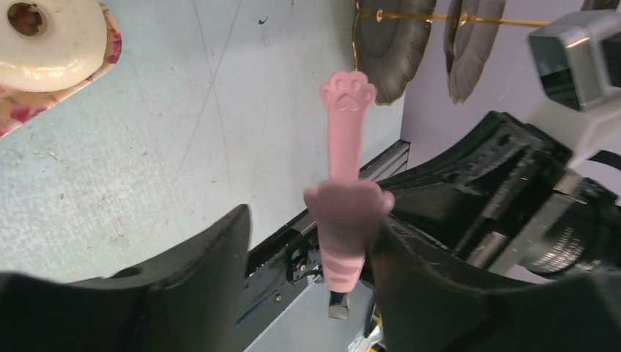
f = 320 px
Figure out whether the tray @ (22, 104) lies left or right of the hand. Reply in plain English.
left
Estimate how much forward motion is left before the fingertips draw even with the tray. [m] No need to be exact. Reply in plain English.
0.06m ahead.
